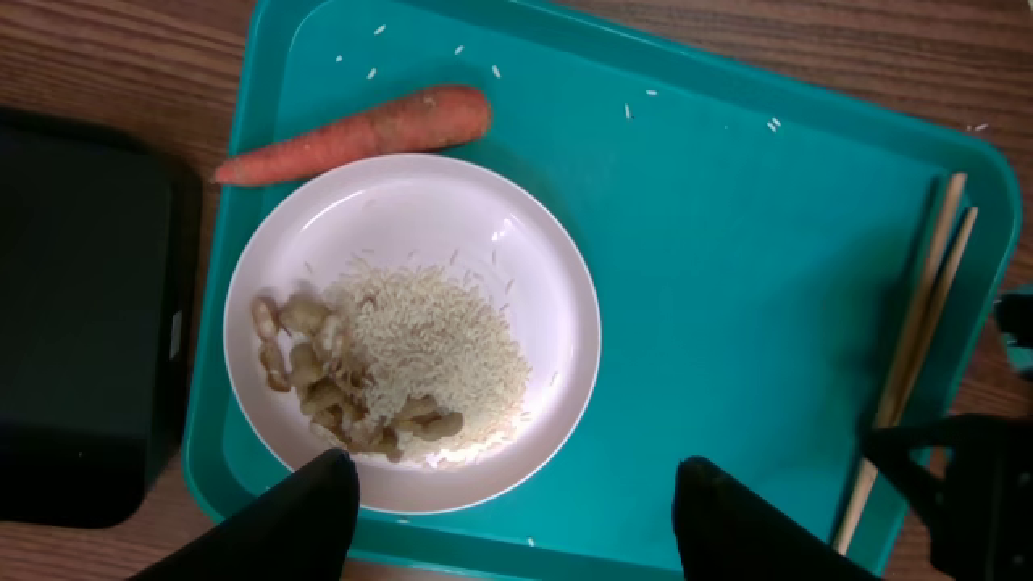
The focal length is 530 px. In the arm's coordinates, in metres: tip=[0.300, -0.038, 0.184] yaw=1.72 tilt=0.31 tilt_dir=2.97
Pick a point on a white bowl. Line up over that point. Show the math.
White bowl: at (396, 204)
Where the gripper would land: (481, 300)
Gap right in the picture ≈ -0.042 m
Gap up in the picture ≈ 0.049 m
Picture right, in the arm's axes = (cos(yaw), sin(yaw)) = (cos(1.72), sin(1.72)) = (-0.149, 0.989)
Picture up, in the arm's axes = (-sin(yaw), cos(yaw)) = (-0.989, -0.149)
Move = gap right × picture right + gap up × picture up = -0.042 × (-0.149, 0.989) + 0.049 × (-0.989, -0.149) = (-0.042, -0.049) m
Target = tip + move = (0.300, -0.038) + (-0.042, -0.049) = (0.258, -0.087) m
Length of the move = √((-0.042)² + (-0.049)²) = 0.065 m
Already lined up (within 0.02 m)? 0.065 ≥ 0.02, so no
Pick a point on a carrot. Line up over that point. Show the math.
Carrot: at (439, 118)
Where the gripper would land: (481, 300)
Gap right in the picture ≈ -0.019 m
Gap up in the picture ≈ 0.087 m
Picture right, in the arm's axes = (cos(yaw), sin(yaw)) = (cos(1.72), sin(1.72)) = (-0.149, 0.989)
Picture up, in the arm's axes = (-sin(yaw), cos(yaw)) = (-0.989, -0.149)
Move = gap right × picture right + gap up × picture up = -0.019 × (-0.149, 0.989) + 0.087 × (-0.989, -0.149) = (-0.083, -0.032) m
Target = tip + move = (0.300, -0.038) + (-0.083, -0.032) = (0.217, -0.070) m
Length of the move = √((-0.083)² + (-0.032)²) = 0.089 m
Already lined up (within 0.02 m)? 0.089 ≥ 0.02, so no
